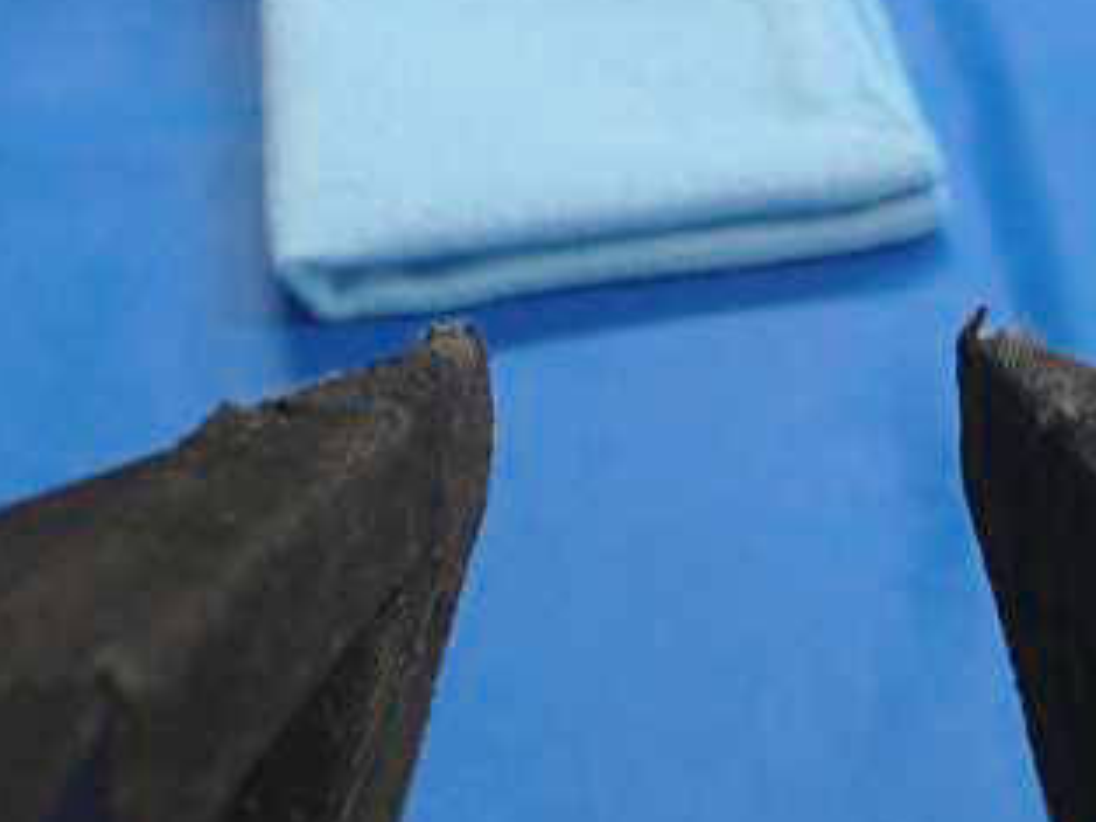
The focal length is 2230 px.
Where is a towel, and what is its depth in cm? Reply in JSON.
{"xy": [590, 61], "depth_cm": 50.3}
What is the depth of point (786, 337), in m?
0.460
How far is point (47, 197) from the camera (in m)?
0.496
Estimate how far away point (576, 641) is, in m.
0.406
